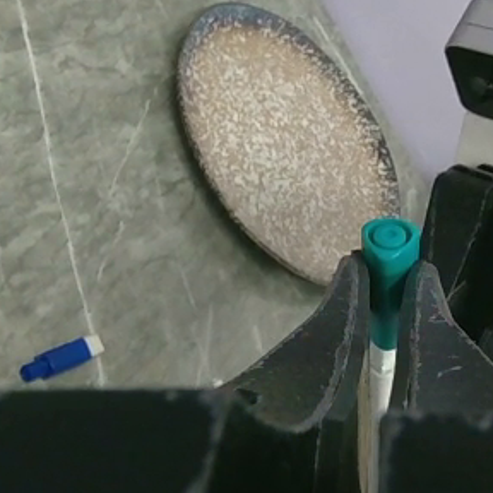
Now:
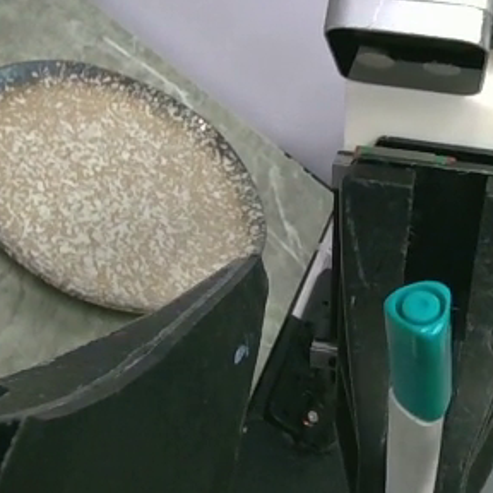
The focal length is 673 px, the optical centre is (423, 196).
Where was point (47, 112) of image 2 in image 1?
[257, 57]
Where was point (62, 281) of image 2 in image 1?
[231, 207]
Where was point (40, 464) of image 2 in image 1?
on the gripper
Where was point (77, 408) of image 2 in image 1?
on the gripper
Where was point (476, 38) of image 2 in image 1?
moved
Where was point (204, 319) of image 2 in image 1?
on the gripper
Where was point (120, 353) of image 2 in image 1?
on the gripper
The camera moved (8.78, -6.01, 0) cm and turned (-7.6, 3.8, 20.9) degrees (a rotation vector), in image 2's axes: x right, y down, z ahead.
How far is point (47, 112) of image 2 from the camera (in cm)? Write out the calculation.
In image 1: (257, 57)
Lens distortion: too large to triangulate
Estimated depth ~ 57.4 cm
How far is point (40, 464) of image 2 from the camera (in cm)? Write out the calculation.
In image 1: it moves with the camera, so can't triangulate
Estimated depth ~ 6.3 cm
